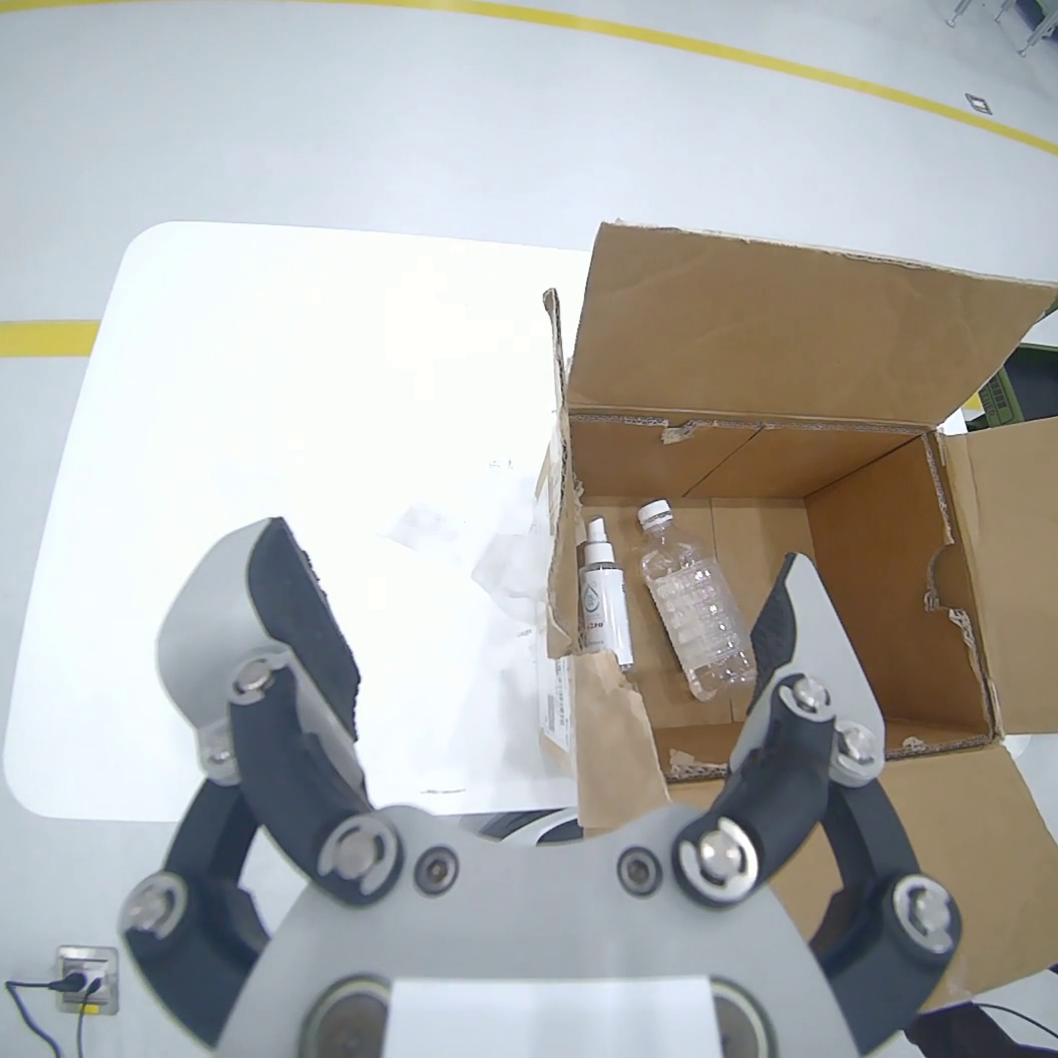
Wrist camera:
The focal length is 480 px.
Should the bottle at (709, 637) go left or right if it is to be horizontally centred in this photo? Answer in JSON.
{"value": "left"}

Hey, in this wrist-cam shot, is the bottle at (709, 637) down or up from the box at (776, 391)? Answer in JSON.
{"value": "down"}

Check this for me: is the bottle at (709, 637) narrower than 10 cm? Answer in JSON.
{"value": true}

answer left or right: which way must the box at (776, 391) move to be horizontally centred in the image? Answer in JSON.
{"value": "left"}

